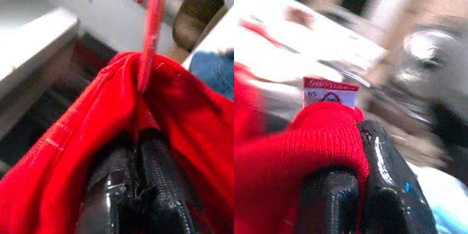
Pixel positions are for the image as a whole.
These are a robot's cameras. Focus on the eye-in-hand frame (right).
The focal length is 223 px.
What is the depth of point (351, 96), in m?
0.105
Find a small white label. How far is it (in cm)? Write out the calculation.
Position in the image: (330, 91)
Edge pixels: (304, 91), (357, 93)
Apparent span = √((357 - 304)² + (93 - 91)²) = 53 px
True span ≈ 2.6 cm
Depth = focal length · true span / apparent span = 223 · 2.6 / 53 = 10.9 cm
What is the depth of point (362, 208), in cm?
6.1
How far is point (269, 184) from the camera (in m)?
0.062
